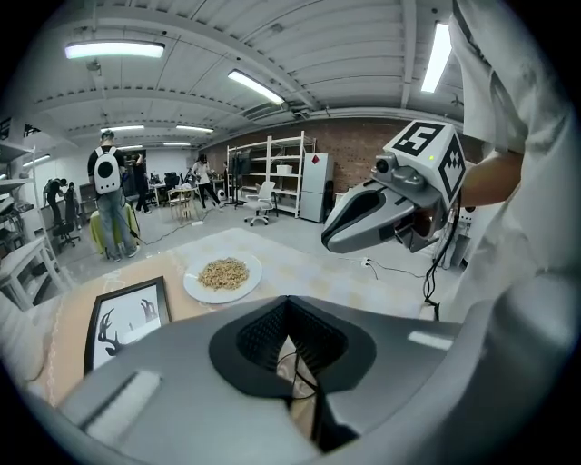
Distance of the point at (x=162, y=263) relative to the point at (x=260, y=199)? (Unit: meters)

Approx. 2.674 m.

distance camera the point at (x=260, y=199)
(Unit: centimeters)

Approx. 282.4 cm.

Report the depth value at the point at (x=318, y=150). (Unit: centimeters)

Approx. 314.8 cm.

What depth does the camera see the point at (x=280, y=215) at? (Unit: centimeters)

Approx. 346.9 cm.

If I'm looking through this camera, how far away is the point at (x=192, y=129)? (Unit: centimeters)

Approx. 338.1 cm.

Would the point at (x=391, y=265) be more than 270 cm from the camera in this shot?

No.

